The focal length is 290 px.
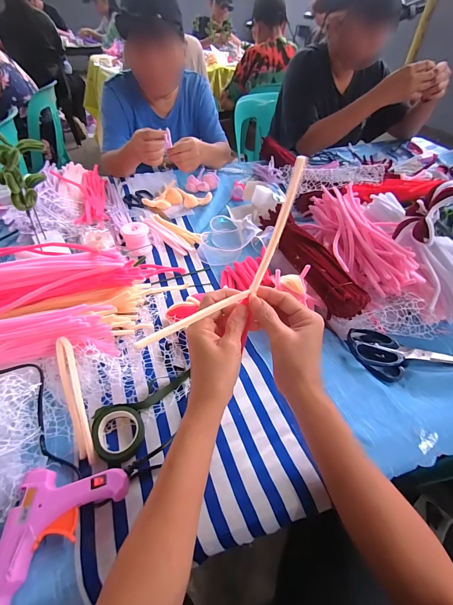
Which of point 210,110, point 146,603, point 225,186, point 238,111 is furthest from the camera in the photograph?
point 238,111

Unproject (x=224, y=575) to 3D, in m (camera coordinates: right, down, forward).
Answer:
(-0.006, 0.721, 0.763)

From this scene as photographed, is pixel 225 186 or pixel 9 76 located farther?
pixel 9 76

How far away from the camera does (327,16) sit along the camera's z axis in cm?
90.1

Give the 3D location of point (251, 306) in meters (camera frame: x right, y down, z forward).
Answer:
(0.027, 0.004, 0.311)

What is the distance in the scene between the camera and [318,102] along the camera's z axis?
0.974 meters

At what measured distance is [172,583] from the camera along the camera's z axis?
0.237 metres

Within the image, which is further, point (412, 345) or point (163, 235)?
point (163, 235)

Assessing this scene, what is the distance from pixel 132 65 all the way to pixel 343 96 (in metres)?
0.712

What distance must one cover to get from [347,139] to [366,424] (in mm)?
1181

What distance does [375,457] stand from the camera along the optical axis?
1.093ft

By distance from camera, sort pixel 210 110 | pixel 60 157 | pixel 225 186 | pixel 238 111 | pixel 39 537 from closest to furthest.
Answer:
pixel 39 537 → pixel 225 186 → pixel 210 110 → pixel 238 111 → pixel 60 157

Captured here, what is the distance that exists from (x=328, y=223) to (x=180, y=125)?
674 millimetres

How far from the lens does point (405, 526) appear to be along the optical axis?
0.835ft

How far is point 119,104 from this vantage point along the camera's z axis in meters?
0.872

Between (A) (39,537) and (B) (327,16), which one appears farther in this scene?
(B) (327,16)

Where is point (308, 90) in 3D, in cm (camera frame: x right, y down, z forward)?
(27.3, -70.3, 95.9)

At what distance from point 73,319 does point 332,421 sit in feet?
1.035

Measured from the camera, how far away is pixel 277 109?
1101 mm

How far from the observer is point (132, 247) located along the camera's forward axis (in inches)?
23.85

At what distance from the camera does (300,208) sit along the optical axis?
0.715 metres

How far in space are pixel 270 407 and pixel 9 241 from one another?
0.657 m

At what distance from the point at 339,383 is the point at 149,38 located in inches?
35.84
